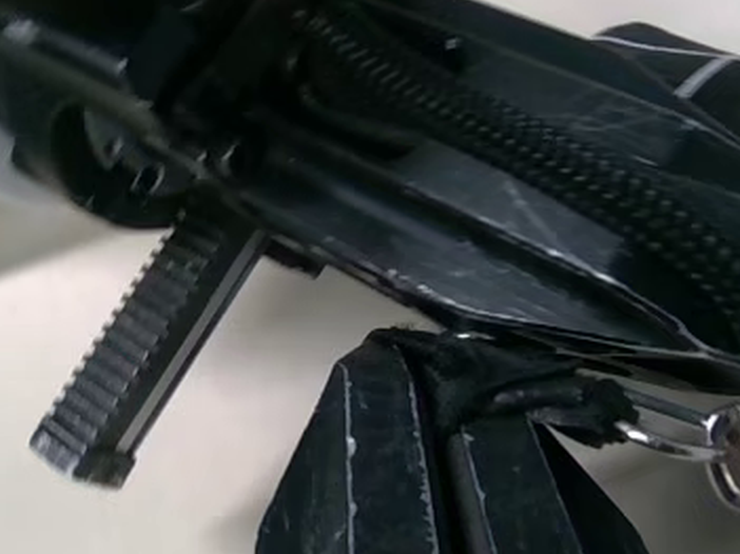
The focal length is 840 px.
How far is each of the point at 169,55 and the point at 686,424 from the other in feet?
0.218

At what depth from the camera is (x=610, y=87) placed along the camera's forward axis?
0.300ft

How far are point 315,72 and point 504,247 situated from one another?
37 millimetres

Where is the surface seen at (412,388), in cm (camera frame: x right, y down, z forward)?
(0.4, 1.1, 7.9)

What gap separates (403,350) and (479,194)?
18 mm

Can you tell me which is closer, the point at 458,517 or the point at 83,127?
the point at 458,517

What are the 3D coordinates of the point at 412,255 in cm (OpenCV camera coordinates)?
(0.4, -0.2, 8.7)

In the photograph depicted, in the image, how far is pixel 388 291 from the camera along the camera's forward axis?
88 millimetres

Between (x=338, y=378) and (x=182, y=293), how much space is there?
0.044 metres

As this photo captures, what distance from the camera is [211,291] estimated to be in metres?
0.118

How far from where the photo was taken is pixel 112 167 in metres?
0.116

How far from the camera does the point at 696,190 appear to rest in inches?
3.16

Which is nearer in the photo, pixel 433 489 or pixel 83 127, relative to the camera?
pixel 433 489

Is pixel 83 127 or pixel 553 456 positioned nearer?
pixel 553 456

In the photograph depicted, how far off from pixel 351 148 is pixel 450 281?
2.1 centimetres

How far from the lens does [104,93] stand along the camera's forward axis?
0.095m

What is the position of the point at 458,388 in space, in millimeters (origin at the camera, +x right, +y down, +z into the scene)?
(9, 11, 81)

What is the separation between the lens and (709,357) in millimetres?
75

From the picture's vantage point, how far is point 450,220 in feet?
0.284

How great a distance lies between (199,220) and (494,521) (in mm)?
70

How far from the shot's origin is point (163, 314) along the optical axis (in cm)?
11.6
